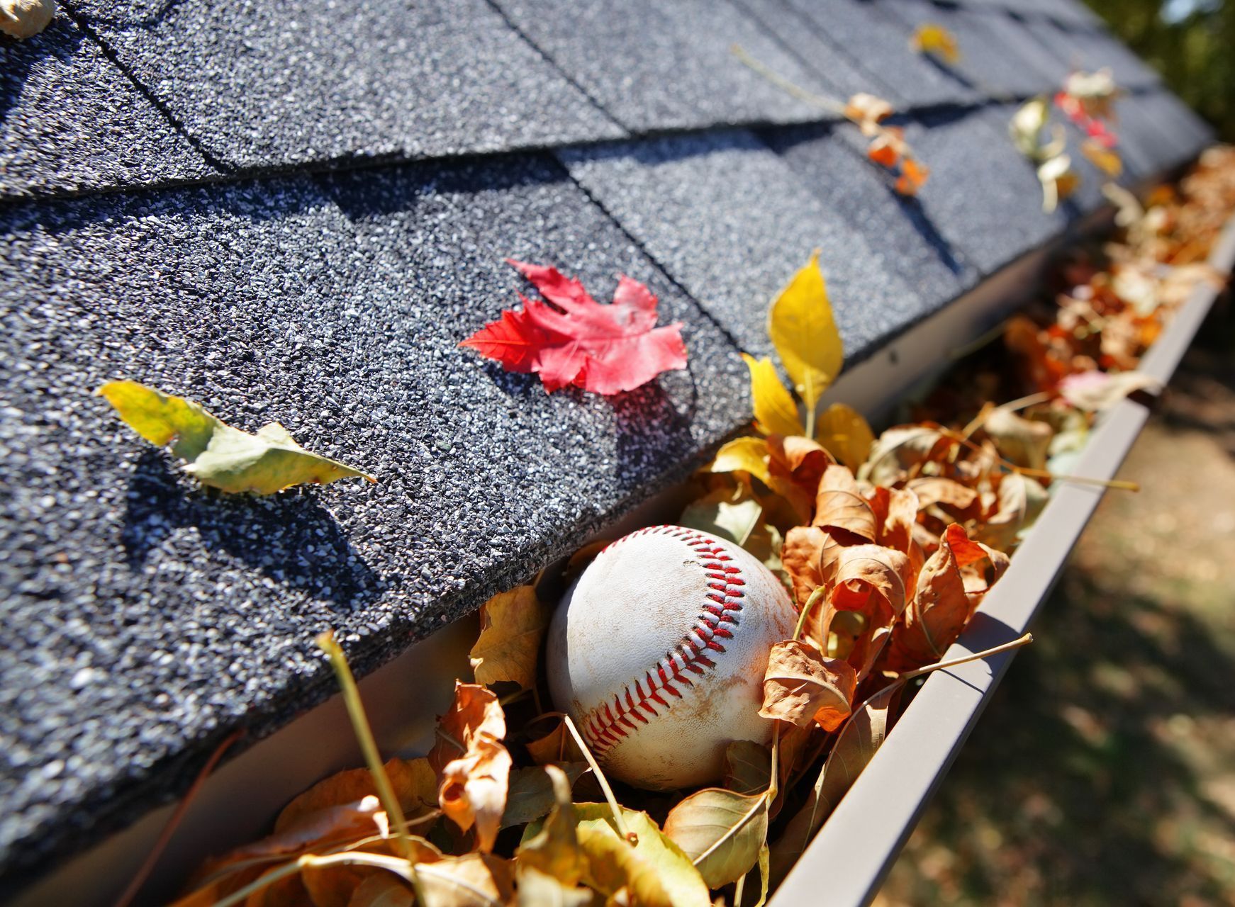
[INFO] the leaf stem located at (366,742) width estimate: 3 mm
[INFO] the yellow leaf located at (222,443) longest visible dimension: 74 mm
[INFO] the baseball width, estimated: 77 mm
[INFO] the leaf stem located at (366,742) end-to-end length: 59 mm
